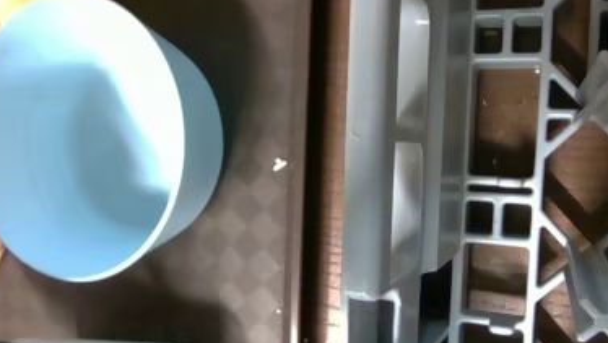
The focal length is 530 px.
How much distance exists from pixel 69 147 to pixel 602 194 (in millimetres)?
254

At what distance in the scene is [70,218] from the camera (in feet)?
0.899

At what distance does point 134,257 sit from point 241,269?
0.051 m

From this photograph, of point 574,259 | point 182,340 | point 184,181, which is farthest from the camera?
point 182,340

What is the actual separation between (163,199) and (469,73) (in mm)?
161

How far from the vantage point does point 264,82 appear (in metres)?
0.246

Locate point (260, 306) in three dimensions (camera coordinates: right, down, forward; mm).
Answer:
(-20, 64, 250)

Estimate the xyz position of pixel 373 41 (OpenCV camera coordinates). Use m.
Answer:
(0.016, -0.030, 0.123)

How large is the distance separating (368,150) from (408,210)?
36 mm

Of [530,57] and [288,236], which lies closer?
[530,57]

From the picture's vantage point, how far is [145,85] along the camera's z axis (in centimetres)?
27.2

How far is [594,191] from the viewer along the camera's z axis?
0.188 meters

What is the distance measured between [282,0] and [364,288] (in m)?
0.157

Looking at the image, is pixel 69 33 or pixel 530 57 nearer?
pixel 530 57

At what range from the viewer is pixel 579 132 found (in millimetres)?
190

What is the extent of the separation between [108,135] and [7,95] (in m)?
0.046

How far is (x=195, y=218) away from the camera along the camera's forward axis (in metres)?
0.263

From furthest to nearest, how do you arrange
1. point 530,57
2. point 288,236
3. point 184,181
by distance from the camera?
1. point 288,236
2. point 184,181
3. point 530,57

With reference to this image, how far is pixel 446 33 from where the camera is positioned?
0.162 metres

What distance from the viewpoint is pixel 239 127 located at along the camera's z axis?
0.252 m

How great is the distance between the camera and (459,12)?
0.571 ft

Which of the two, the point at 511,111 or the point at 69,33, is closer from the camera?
the point at 511,111

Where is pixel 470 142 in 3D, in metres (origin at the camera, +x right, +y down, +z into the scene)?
(0.064, -0.011, 0.196)
